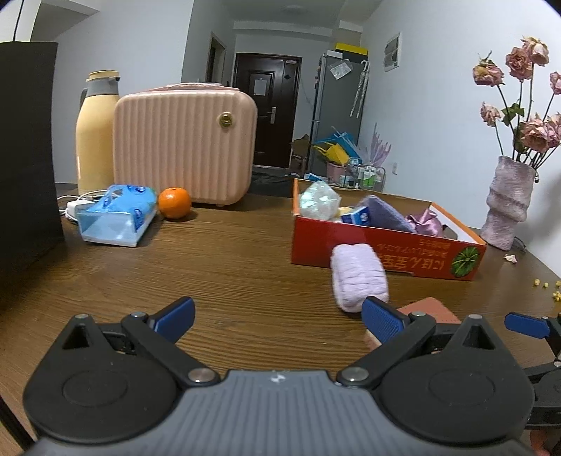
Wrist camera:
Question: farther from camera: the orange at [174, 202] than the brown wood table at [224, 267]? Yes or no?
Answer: yes

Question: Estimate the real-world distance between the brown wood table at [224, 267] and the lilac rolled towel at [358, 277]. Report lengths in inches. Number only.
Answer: 6.7

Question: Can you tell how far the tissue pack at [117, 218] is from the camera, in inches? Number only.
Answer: 12.8

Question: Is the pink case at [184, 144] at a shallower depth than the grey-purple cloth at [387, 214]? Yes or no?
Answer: no

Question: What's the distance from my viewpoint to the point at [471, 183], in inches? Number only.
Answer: 36.4

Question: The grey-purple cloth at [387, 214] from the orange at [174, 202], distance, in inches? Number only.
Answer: 13.6

